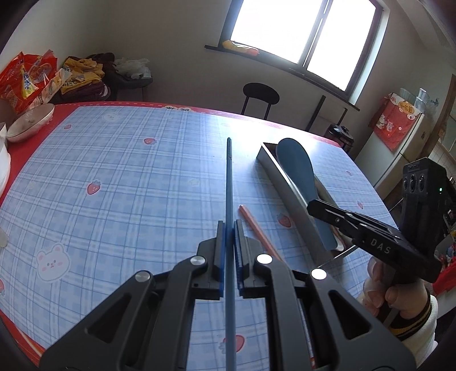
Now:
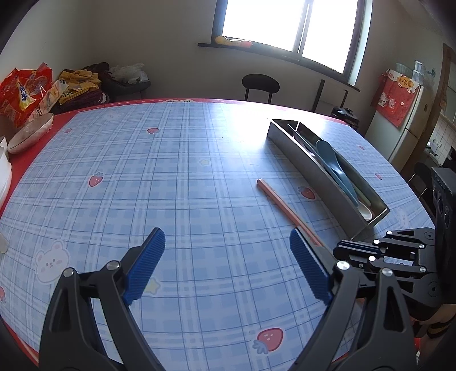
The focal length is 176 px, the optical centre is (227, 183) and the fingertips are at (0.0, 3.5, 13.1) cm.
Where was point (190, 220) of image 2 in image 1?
[177, 238]
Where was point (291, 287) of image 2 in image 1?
[255, 304]
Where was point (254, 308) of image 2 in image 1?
[222, 317]
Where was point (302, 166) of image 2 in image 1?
[284, 194]
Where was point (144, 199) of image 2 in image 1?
[137, 214]
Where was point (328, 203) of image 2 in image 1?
[302, 233]
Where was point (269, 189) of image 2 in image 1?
[249, 215]
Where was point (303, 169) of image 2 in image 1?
[284, 197]
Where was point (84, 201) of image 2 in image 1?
[82, 209]
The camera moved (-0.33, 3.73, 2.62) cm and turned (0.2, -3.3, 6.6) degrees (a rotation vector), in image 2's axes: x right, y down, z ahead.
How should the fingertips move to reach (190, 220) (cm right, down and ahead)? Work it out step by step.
Match in image 1: (177, 238)
Lens distortion: too large to triangulate
Depth: about 19.1 cm
Right of the camera: about -4.2 cm
Down from the camera: about 4.2 cm
Offset = (right, down, depth) - fingertips = (-4.2, 4.2, 19.1) - (0.0, 3.5, 13.1) = (-4.2, 0.7, 6.0) cm
Is that point where the fingertips would close? no
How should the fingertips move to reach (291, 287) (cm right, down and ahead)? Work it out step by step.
Match in image 1: (255, 304)
Lens distortion: too large to triangulate
Depth: about 14.6 cm
Right of the camera: about 6.4 cm
Down from the camera: about 10.5 cm
Offset = (right, down, depth) - fingertips = (6.4, 10.5, 14.6) - (0.0, 3.5, 13.1) = (6.4, 7.0, 1.5) cm
Is that point where the fingertips would close? no
